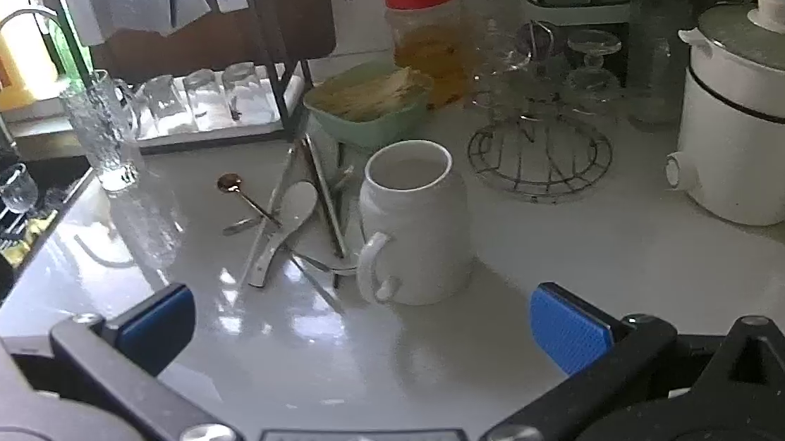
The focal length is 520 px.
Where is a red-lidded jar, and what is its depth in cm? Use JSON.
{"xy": [423, 11], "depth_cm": 65.5}
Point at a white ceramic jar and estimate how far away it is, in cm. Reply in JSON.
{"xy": [415, 260], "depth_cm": 40.7}
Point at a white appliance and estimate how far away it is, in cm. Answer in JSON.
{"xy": [764, 72], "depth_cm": 33.9}
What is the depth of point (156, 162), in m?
0.736
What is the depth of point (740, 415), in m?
0.050
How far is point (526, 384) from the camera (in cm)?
35.6
